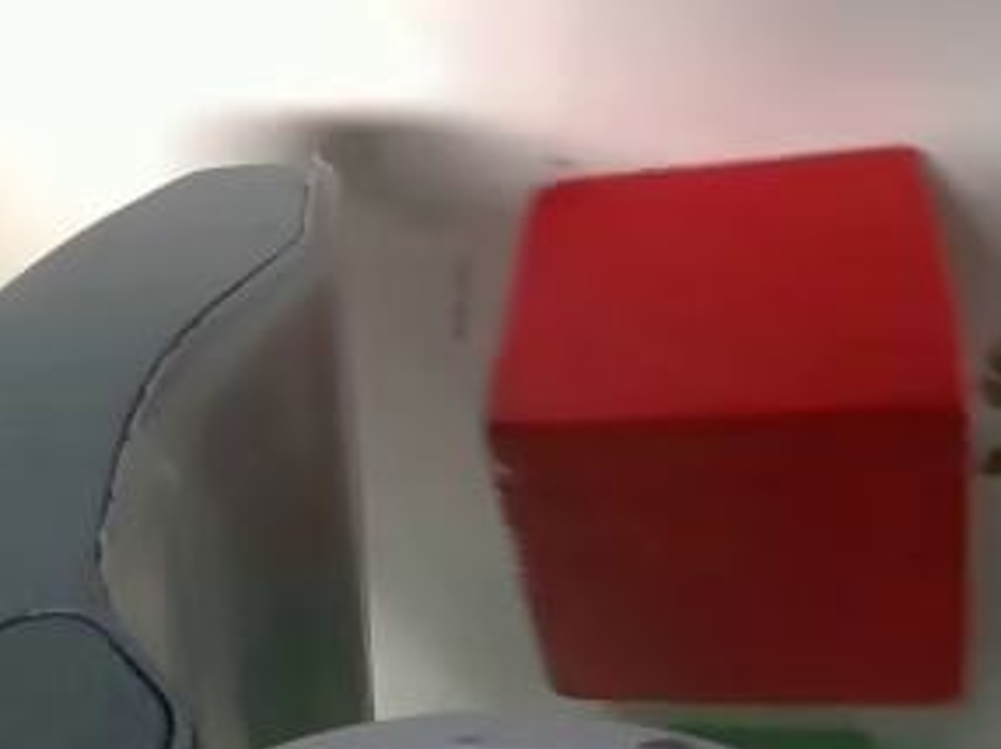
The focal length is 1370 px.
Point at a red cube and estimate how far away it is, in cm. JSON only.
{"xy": [726, 407], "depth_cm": 11.4}
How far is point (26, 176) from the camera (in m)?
0.167
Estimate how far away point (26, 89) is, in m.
0.158
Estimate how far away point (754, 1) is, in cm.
13.2
